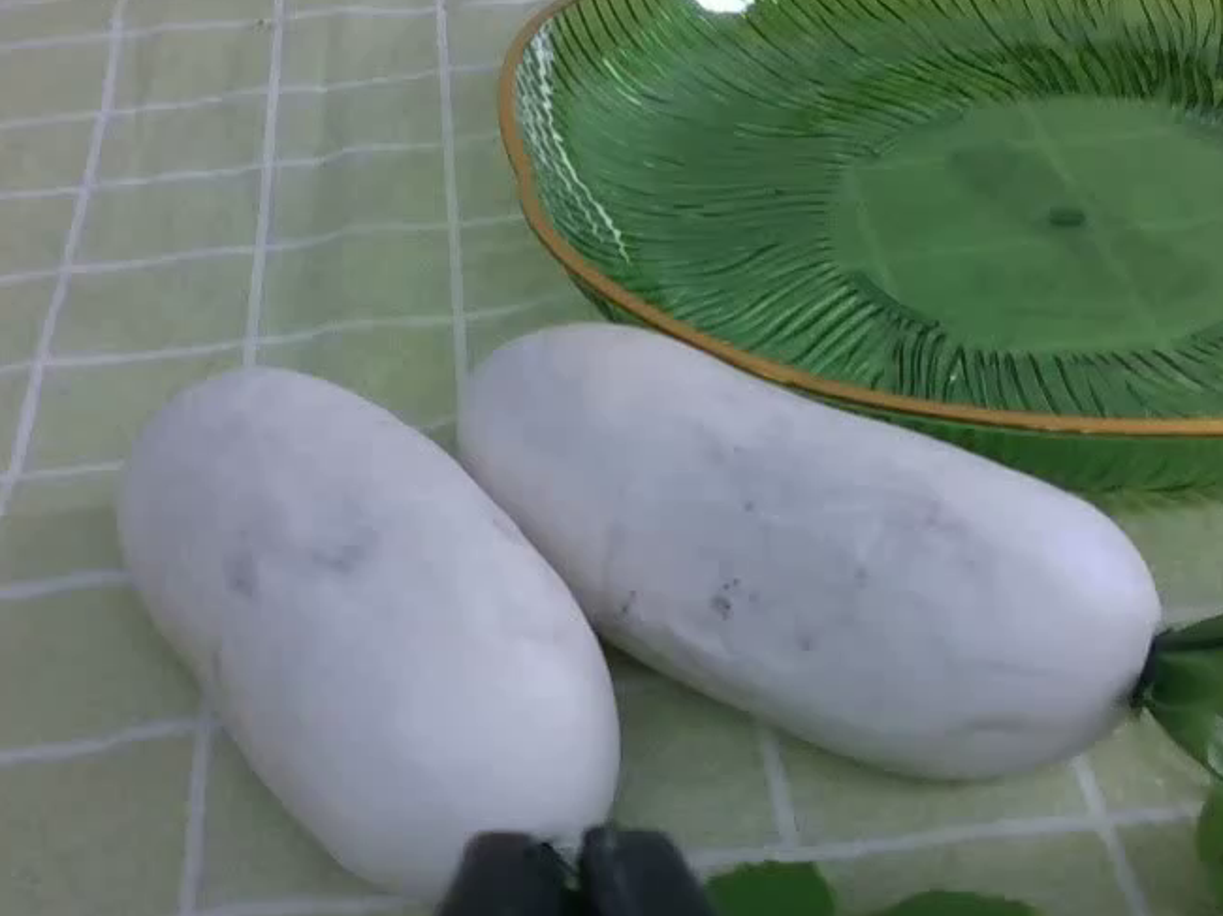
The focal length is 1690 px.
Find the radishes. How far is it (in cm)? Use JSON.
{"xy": [365, 617], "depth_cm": 23.9}
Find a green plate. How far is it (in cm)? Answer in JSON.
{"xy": [1109, 142], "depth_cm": 40.1}
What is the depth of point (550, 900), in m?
0.10
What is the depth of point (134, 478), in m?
0.29
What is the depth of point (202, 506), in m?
0.27
